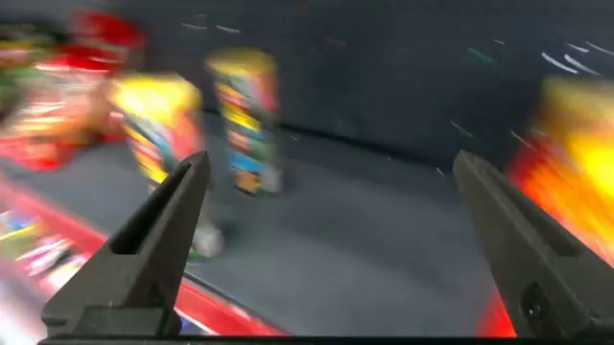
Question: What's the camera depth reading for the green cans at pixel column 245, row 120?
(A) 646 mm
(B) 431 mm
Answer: (B) 431 mm

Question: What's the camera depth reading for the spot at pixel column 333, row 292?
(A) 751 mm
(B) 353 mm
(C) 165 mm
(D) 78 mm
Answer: (B) 353 mm

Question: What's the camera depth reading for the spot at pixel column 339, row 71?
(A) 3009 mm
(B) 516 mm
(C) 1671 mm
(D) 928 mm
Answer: (B) 516 mm

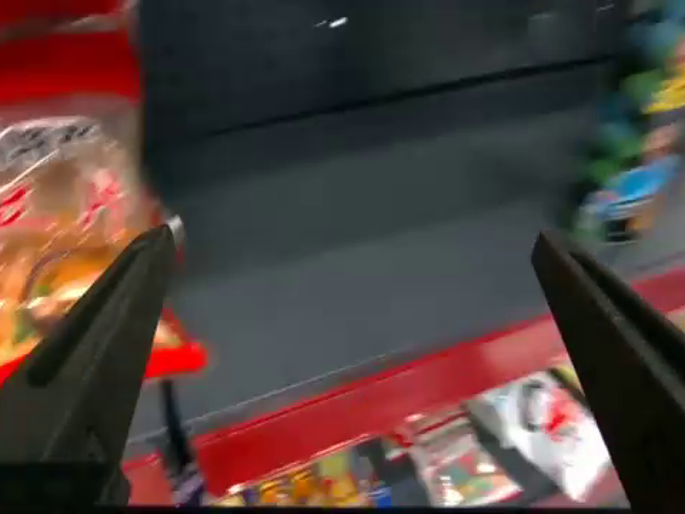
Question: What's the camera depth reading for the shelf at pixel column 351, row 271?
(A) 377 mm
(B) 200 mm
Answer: (A) 377 mm

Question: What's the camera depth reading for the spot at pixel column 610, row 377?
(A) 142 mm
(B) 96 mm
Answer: (B) 96 mm

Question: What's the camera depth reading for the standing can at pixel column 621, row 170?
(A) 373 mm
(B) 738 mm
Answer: (A) 373 mm

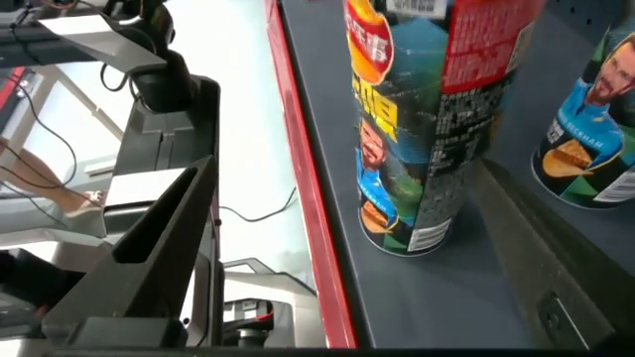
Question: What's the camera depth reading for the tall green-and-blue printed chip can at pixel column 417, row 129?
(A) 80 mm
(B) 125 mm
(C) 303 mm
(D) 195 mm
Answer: (B) 125 mm

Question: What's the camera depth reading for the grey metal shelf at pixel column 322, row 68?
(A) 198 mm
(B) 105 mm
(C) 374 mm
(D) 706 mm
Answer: (C) 374 mm

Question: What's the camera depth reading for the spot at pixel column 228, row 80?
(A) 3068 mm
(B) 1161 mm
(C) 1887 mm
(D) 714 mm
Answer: (C) 1887 mm

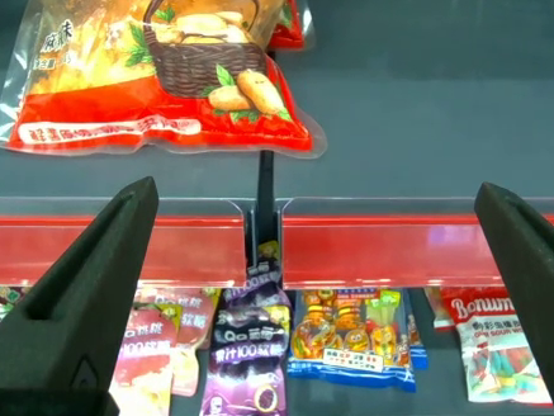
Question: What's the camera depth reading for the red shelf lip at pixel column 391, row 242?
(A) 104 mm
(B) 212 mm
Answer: (B) 212 mm

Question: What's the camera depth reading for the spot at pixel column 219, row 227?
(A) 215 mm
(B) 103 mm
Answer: (A) 215 mm

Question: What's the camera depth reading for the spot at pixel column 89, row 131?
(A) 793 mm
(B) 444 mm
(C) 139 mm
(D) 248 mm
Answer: (D) 248 mm

